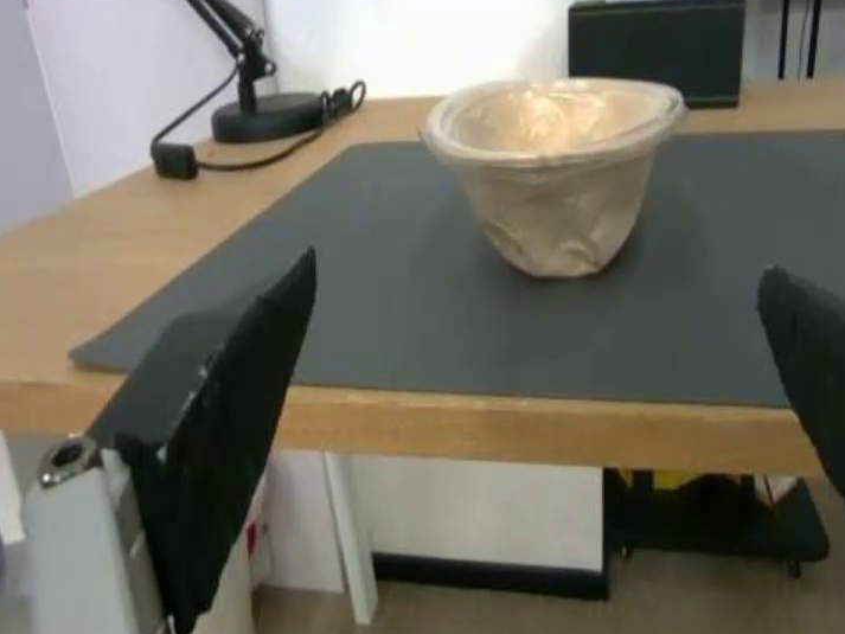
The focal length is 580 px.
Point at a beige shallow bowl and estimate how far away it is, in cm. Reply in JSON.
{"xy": [552, 159], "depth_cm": 26.0}
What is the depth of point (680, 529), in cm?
126.2
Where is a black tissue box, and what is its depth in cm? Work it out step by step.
Pixel: (683, 44)
Edge pixels: (568, 53), (741, 48)
Size in pixels = √((741 - 568)² + (53 - 48)²) = 173 px
Real size ≈ 19.4 cm
Depth = focal length · real size / size in pixels = 580 · 19.4 / 173 = 65.0 cm
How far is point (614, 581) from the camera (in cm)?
122.1
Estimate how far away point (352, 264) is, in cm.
38.4
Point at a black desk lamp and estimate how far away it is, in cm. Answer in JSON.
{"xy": [256, 117], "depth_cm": 70.6}
